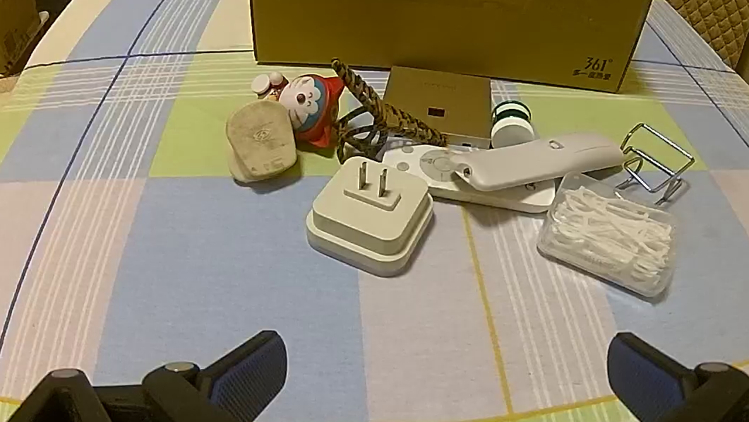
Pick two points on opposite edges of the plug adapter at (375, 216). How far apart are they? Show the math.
Actual size ≈ 6.4 cm
Opposite edges: (320, 193), (420, 236)
Size in pixels = √((420 - 320)² + (236 - 193)²) = 109 px
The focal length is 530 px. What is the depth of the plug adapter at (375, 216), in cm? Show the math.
Distance = focal length · actual size / size in pixels = 530 · 6.4 / 109 = 31.1 cm
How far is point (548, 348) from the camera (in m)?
0.282
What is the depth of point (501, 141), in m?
0.378
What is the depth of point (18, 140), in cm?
33.1
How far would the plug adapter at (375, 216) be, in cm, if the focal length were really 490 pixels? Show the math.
Distance = focal length · actual size / size in pixels = 490 · 6.4 / 109 = 28.8 cm
